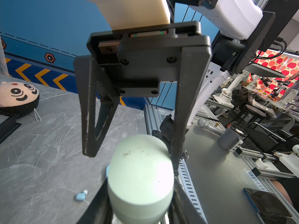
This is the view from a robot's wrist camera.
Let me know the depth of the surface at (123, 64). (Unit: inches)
4.4 in.
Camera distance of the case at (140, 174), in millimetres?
75 mm.
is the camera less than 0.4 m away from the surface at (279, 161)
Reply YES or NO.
NO.
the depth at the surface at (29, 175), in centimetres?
28.4 cm.
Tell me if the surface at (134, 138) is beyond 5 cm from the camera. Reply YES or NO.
YES.
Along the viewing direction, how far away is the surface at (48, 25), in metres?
0.493 m.
